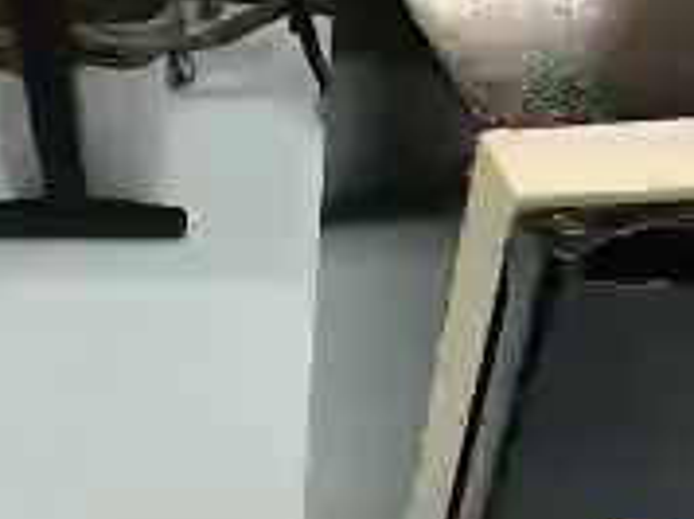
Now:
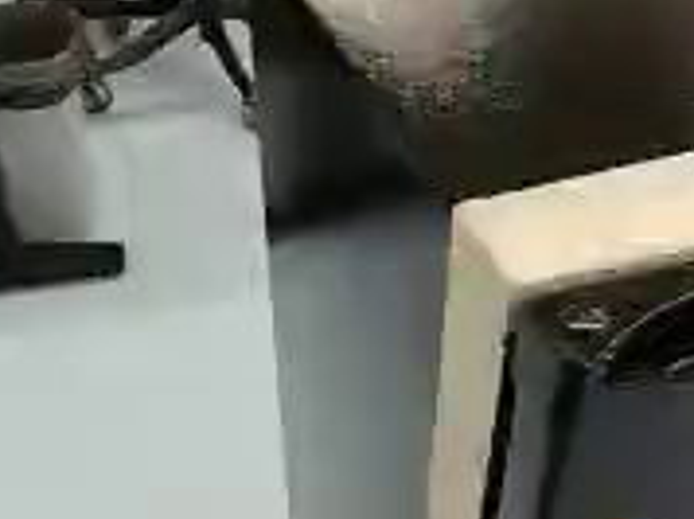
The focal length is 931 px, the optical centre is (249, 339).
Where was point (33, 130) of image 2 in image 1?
[118, 91]
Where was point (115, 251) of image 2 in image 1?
[178, 216]
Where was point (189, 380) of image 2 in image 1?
[229, 343]
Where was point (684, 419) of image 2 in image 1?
[645, 331]
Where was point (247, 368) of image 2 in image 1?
[286, 341]
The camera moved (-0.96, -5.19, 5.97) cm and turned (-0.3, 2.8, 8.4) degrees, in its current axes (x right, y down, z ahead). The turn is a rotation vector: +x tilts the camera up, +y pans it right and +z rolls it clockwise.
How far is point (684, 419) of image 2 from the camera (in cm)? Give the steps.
Same point in image 1: (645, 331)
Lens distortion: small
With the camera's turn undone = (645, 331) rotated by (0.3, -2.8, -8.4) degrees = (587, 273)
Shift in y = 273 - 419 = -146 px
Pixels from centre = 273 - 339 = -66 px
Depth = (focal length * move down - pixels from centre * move ahead) / shift = (931 * (-5.19) - (-66) * 5.97) / (-146) = (-4831.89 - (-394.02)) / (-146) = -4437.87 / (-146) = 30.4 cm
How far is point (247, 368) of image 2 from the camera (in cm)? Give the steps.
Same point in image 1: (286, 341)
Lens distortion: small
With the camera's turn undone = (286, 341) rotated by (0.3, -2.8, -8.4) degrees = (240, 334)
Shift in y = 334 - 368 = -34 px
Pixels from centre = 334 - 339 = -5 px
Depth = (focal length * move down - pixels from centre * move ahead) / shift = (931 * (-5.19) - (-5) * 5.97) / (-34) = (-4831.89 - (-29.85)) / (-34) = -4802.04 / (-34) = 141.2 cm
